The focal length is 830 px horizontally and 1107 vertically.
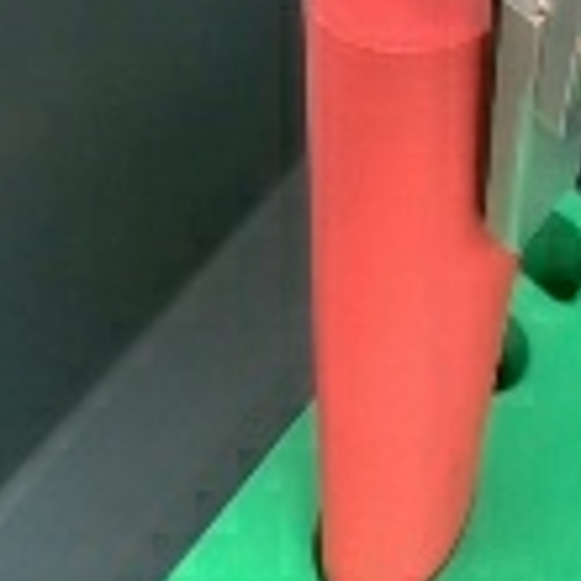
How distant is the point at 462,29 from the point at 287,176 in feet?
0.861

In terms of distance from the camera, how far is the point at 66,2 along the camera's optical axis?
277 mm

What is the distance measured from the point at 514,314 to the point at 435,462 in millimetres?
104

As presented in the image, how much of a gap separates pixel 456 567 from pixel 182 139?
0.165m

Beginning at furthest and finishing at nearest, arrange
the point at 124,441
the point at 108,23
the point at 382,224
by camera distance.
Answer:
1. the point at 124,441
2. the point at 108,23
3. the point at 382,224

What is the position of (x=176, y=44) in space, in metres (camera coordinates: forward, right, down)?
(0.311, -0.041, -0.068)

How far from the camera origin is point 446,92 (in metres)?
0.112

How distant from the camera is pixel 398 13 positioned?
111 mm

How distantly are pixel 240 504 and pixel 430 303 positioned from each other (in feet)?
0.387

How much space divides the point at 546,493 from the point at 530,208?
13.3 cm

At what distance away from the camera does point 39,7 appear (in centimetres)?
27.2

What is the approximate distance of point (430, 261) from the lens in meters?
0.135

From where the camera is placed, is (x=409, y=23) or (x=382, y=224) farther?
(x=382, y=224)

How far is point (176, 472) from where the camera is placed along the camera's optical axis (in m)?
0.306

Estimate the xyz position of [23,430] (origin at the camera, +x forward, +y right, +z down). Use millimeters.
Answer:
(307, -94, 37)

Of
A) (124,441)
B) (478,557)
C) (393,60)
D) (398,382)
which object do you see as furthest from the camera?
(124,441)

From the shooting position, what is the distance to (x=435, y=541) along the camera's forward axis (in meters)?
0.207

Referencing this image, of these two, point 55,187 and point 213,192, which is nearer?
point 55,187

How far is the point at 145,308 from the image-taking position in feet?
1.089

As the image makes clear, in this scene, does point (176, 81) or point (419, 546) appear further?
point (176, 81)

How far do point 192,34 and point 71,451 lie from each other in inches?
4.88

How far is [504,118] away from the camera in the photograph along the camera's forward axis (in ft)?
0.375

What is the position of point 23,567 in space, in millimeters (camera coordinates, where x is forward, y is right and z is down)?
(294, -90, 71)
